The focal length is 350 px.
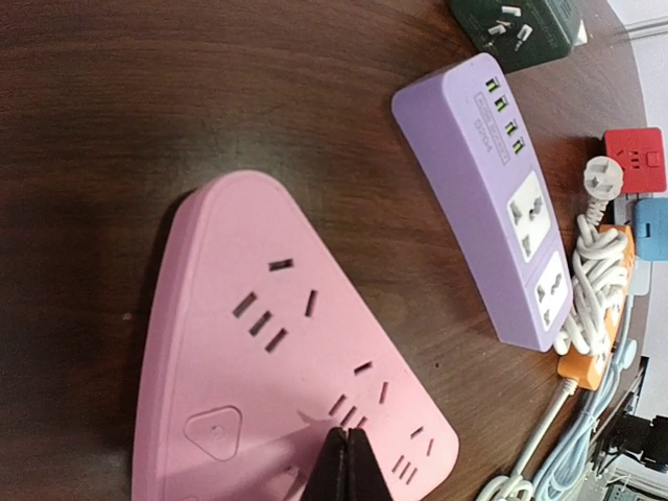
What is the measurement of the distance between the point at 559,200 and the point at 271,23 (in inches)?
9.03

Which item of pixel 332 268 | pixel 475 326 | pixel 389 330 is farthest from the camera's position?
pixel 475 326

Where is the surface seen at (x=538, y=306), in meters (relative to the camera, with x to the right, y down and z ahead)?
(0.100, 0.023, 0.160)

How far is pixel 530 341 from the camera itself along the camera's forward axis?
0.563 feet

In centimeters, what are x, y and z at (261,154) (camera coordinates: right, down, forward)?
(-2.8, -3.6, 11.4)

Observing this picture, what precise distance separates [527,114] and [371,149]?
14.0 cm

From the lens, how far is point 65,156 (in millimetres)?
81

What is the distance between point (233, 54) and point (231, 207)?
2.59 inches

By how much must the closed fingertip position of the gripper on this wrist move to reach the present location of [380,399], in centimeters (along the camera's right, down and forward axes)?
(1.1, -0.8, 1.4)

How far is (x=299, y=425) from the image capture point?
0.09m

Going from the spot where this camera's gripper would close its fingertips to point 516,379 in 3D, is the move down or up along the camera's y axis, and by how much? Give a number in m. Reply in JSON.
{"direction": "down", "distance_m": 0.029}

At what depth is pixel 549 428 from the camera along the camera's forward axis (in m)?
0.26

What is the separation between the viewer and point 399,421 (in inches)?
4.44

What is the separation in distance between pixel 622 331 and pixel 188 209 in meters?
0.44

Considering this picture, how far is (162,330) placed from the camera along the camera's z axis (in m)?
0.07

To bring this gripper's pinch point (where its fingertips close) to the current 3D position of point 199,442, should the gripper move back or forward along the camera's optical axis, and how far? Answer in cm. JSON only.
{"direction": "back", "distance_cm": 2.3}

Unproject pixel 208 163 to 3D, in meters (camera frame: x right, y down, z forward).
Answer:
(-0.044, -0.032, 0.105)

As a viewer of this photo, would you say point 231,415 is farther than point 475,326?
No

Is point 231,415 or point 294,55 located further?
point 294,55

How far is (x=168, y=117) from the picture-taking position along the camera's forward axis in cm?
9.7

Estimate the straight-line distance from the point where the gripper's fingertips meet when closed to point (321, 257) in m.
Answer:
0.05

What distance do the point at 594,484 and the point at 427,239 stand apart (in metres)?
0.68

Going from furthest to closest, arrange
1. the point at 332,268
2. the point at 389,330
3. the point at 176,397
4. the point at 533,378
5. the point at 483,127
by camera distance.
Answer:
the point at 533,378 > the point at 389,330 > the point at 483,127 > the point at 332,268 > the point at 176,397

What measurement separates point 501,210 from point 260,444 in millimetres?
125

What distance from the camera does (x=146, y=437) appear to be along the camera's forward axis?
0.07m

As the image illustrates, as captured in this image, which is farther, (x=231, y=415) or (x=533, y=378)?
(x=533, y=378)

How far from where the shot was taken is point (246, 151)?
0.11 metres
